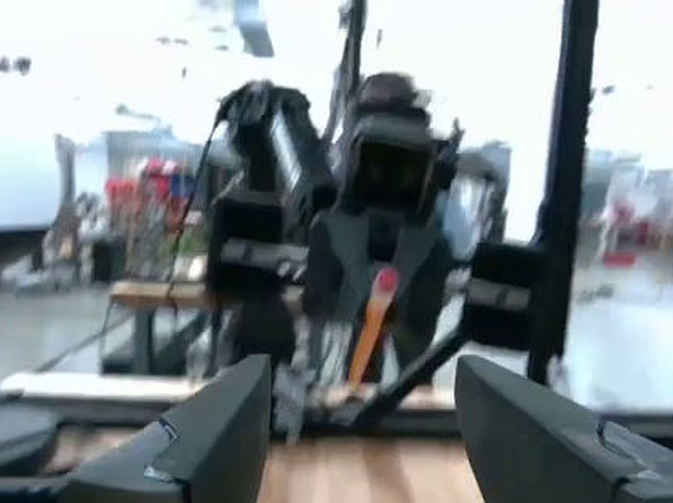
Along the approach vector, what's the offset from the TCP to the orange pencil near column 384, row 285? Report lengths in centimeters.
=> 15.9
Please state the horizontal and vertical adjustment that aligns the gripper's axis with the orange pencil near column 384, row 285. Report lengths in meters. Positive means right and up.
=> +0.020, -0.034
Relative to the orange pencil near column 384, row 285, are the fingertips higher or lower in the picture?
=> lower
